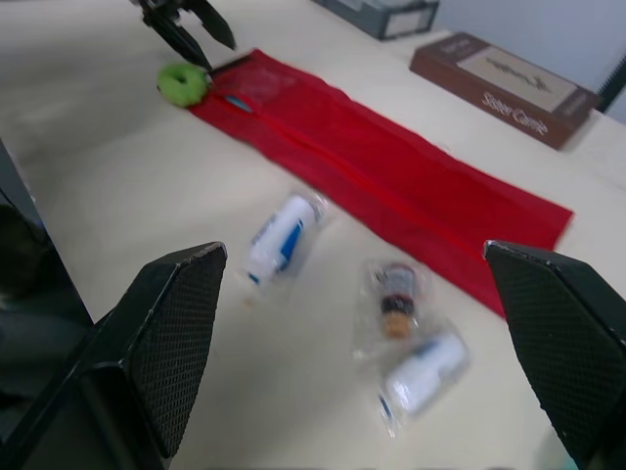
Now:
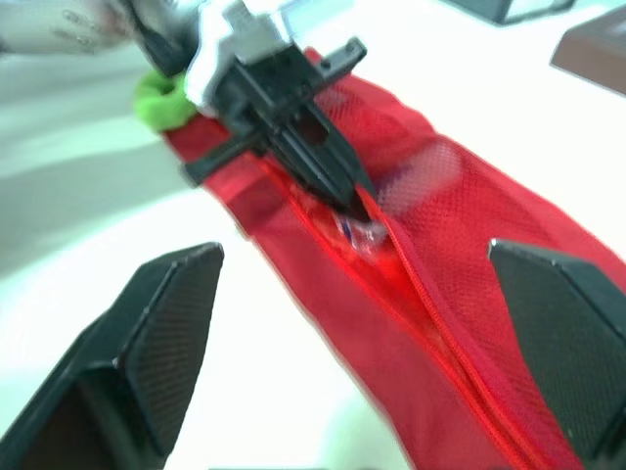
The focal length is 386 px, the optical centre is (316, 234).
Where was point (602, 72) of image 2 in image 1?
[437, 76]
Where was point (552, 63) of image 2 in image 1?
[409, 68]
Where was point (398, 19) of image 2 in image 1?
[314, 33]
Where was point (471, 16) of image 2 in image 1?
[363, 33]
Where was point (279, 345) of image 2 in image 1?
[262, 210]
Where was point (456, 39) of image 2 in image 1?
[352, 50]
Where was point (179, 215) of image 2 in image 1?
[191, 153]
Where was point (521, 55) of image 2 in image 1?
[393, 62]
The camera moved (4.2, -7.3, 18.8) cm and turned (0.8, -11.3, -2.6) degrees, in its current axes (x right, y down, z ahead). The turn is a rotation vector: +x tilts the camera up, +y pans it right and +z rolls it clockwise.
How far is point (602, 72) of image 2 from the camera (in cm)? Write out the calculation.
Same point in image 1: (437, 76)
Lens distortion: small
Corrected for the turn = (437, 76) rotated by (-0.8, 11.3, 2.6) degrees = (534, 76)
Parallax in x = 534 - 602 = -68 px
Pixels from centre = 534 - 316 = 218 px
Depth = (focal length * move right - pixels from centre * move ahead) / parallax = (386 * 4.2 - 218 * 18.8) / (-68) = (1621.2 - 4098.4) / (-68) = -2477.2 / (-68) = 36.4 cm
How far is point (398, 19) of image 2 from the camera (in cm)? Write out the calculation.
Same point in image 1: (314, 33)
Lens distortion: small
Corrected for the turn = (314, 33) rotated by (-0.8, 11.3, 2.6) degrees = (400, 38)
Parallax in y = 38 - 19 = 19 px
Pixels from centre = 38 - 234 = -196 px
Depth = (focal length * move down - pixels from centre * move ahead) / parallax = (386 * (-7.3) - (-196) * 18.8) / 19 = (-2817.8 - (-3684.8)) / 19 = 867 / 19 = 45.6 cm
